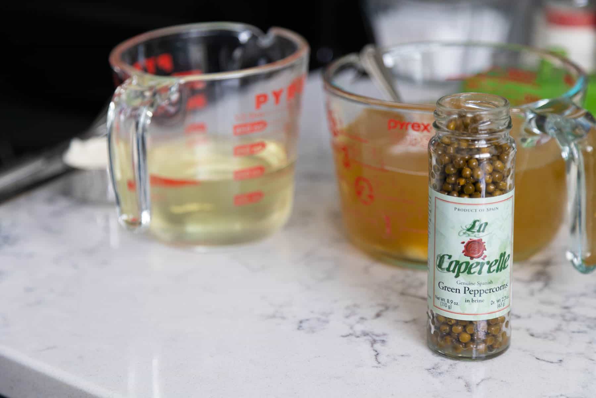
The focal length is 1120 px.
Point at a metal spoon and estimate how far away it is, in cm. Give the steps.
Position in the image: (378, 71)
Edge pixels: (364, 46), (396, 101)
Size in the image = sqrt((396 - 364)^2 + (101 - 46)^2) = 64 px
True size ≈ 4.0 cm
Distance = focal length * true size / size in the image = 1120 * 4.0 / 64 = 70.0 cm
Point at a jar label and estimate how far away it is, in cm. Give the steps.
Position in the image: (470, 255)
Edge pixels: (470, 320), (471, 198)
Size in the image = sqrt((471 - 470)^2 + (320 - 198)^2) = 122 px
True size ≈ 6.0 cm
Distance = focal length * true size / size in the image = 1120 * 6.0 / 122 = 55.1 cm
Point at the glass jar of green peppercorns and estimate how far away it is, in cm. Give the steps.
Position in the image: (470, 227)
Edge pixels: (468, 357), (472, 92)
Size in the image = sqrt((472 - 468)^2 + (357 - 92)^2) = 265 px
True size ≈ 12.9 cm
Distance = focal length * true size / size in the image = 1120 * 12.9 / 265 = 54.5 cm
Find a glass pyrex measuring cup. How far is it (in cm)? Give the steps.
Position in the image: (205, 131)
Edge pixels: (182, 244), (229, 24)
Size in the image = sqrt((229 - 182)^2 + (244 - 24)^2) = 225 px
True size ≈ 13.6 cm
Distance = focal length * true size / size in the image = 1120 * 13.6 / 225 = 67.7 cm
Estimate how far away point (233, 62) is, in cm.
73.2
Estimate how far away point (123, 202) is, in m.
0.637
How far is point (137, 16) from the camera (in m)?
0.870
